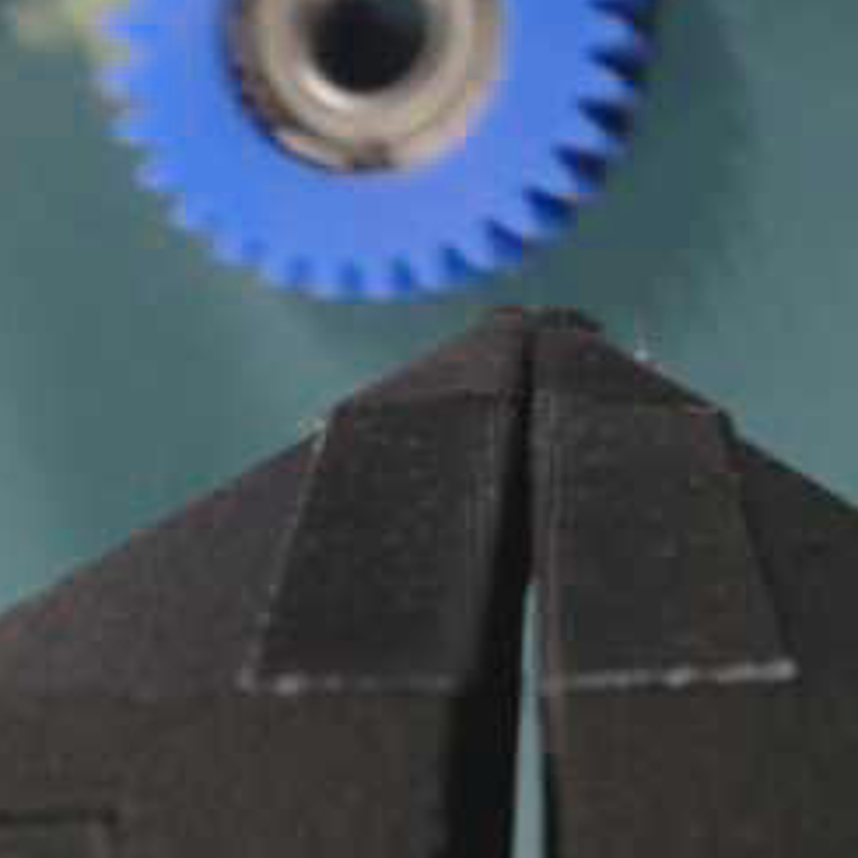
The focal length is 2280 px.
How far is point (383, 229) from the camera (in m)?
0.264
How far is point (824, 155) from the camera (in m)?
0.275
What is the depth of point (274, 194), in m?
0.267
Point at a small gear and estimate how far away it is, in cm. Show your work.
Pixel: (379, 22)
Edge pixels: (113, 28), (635, 28)
Size in the image = 635 - 113 = 522 px
Physical size ≈ 6.3 cm
Depth = focal length * physical size / size in the image = 2280 * 6.3 / 522 = 27.5 cm
